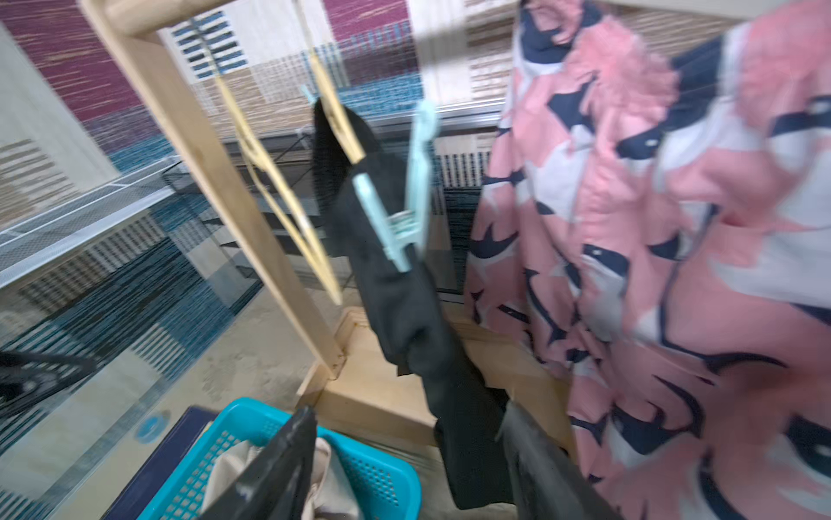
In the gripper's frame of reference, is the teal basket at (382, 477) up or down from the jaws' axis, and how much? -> down: 0.323 metres
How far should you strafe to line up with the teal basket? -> left: 0.039 metres
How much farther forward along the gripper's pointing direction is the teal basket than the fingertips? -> roughly 0.160 metres
